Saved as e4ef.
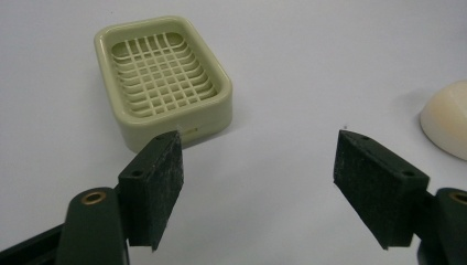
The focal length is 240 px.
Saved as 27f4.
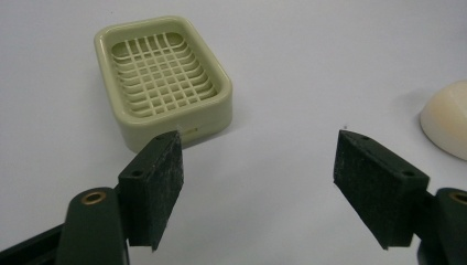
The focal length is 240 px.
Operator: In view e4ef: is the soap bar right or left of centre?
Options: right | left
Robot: right
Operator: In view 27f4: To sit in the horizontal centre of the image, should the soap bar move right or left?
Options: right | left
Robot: left
